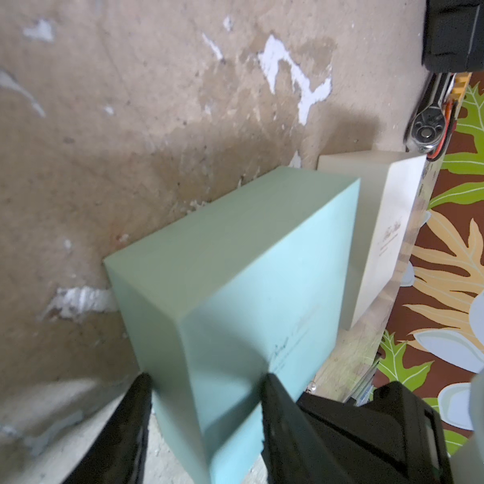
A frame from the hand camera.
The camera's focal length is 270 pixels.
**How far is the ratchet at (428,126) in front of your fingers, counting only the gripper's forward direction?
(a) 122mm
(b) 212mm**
b

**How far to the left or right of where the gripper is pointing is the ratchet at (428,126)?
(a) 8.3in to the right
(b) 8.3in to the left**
a

